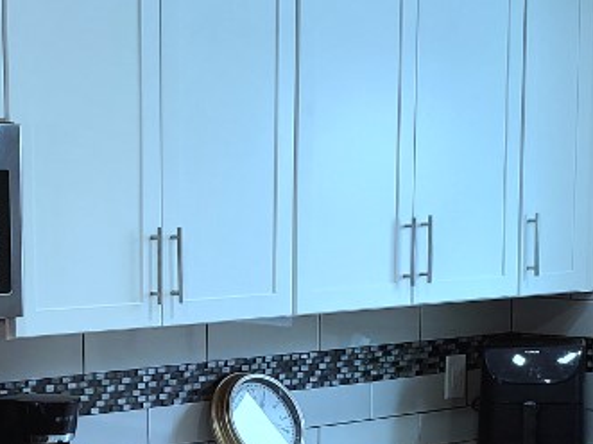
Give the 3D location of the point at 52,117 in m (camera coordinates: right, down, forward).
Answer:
(-0.50, -0.21, 2.61)

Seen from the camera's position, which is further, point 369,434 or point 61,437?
point 369,434

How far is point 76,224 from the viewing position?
8.70ft

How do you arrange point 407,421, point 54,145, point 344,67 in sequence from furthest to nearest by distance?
point 407,421, point 344,67, point 54,145

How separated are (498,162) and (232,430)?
39.7 inches

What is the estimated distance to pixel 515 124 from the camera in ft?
11.7

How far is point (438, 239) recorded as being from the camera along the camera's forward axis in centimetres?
339

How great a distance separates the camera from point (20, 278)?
2.53m

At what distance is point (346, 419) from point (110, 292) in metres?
1.09

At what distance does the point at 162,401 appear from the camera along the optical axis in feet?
10.4

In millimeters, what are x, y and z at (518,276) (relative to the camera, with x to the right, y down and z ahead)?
(584, 146, 3597)

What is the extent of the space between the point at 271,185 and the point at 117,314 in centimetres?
51

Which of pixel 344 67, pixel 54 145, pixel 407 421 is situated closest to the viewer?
pixel 54 145

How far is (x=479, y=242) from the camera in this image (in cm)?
349

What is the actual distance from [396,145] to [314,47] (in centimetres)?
36

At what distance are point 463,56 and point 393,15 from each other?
0.89 feet

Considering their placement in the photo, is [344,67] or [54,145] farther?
[344,67]

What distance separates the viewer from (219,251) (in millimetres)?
2920

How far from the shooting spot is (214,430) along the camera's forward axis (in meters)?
3.24

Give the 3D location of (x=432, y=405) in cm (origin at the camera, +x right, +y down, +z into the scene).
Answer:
(38, 53, 383)

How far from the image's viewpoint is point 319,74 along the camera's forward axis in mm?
3100

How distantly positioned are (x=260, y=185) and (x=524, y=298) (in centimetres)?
120
